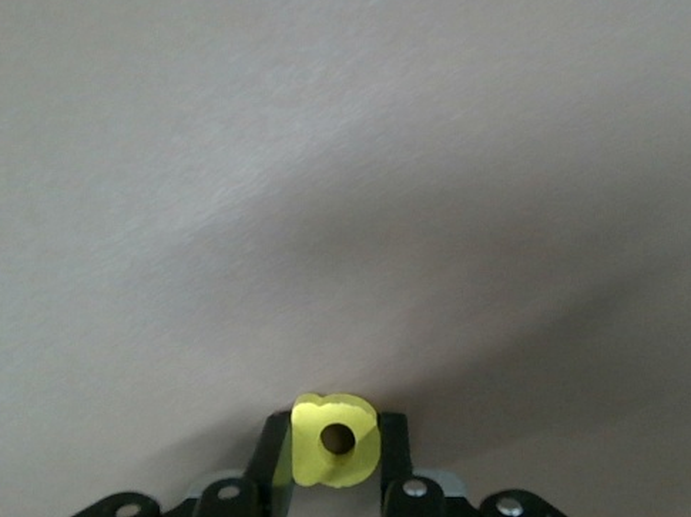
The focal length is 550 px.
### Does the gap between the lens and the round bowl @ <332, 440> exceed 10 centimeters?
Yes.

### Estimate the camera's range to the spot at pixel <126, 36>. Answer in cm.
Looks like 15.2 centimeters.

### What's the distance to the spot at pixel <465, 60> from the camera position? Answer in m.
Estimated at 0.147 meters.

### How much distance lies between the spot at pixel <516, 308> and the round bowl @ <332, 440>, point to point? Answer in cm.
Looks like 6.4 centimeters.

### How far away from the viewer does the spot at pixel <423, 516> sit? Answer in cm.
Around 11.0 centimeters.

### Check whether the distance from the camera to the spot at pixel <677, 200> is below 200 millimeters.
Yes.

